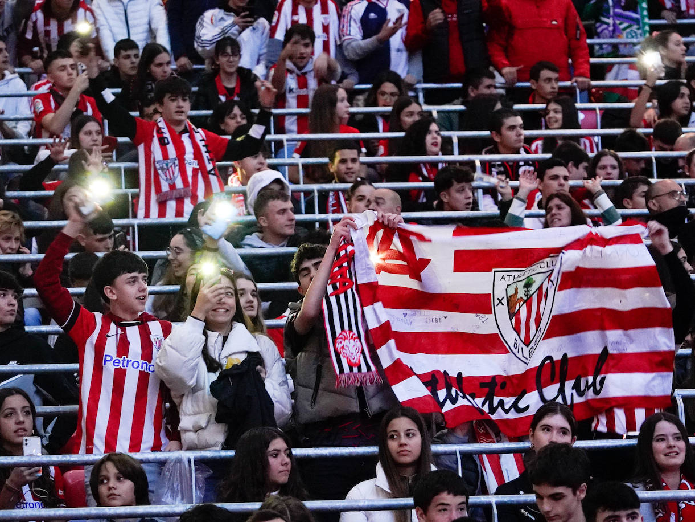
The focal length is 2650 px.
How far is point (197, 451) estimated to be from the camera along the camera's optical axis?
1204 cm

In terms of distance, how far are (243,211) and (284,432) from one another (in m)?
5.71

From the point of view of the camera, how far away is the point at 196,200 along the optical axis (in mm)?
17909

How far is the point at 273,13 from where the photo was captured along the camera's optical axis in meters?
24.3

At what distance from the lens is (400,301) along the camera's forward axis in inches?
530

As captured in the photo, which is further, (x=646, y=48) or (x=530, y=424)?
(x=646, y=48)

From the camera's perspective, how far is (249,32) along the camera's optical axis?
22.9 meters

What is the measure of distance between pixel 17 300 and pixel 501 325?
9.73ft

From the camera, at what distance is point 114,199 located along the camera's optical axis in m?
18.3

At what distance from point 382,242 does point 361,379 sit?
48.7 inches

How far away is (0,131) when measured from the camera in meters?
20.7

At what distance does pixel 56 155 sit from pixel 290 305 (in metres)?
5.06

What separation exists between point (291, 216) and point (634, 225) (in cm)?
320

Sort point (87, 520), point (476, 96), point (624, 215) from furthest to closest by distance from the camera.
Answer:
point (476, 96) → point (624, 215) → point (87, 520)

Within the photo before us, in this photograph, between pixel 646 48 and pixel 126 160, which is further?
pixel 646 48

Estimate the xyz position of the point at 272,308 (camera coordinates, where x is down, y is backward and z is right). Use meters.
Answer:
(0.28, -15.90, -0.45)

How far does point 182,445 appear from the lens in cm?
1258

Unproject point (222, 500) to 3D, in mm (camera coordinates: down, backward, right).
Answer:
(1059, -11720, -552)

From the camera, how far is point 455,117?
71.8 ft

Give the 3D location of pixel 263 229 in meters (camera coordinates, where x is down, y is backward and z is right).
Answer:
(-0.20, -16.66, -0.53)

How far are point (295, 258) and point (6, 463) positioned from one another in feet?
9.37

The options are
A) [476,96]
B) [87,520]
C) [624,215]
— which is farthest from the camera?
[476,96]
